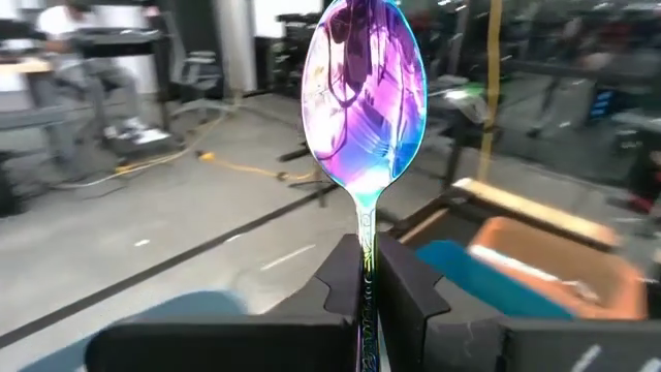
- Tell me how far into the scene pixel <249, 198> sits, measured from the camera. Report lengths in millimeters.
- I'd say 2421 mm.
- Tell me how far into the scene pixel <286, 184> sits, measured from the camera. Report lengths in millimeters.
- I'd say 2650 mm.
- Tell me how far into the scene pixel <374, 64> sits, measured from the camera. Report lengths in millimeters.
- I'd say 97 mm.
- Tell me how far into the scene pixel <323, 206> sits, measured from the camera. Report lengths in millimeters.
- I'd say 2392 mm.
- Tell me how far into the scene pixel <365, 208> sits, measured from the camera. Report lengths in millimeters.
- I'd say 99 mm.
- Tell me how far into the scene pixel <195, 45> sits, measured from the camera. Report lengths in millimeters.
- I'd say 3685 mm.
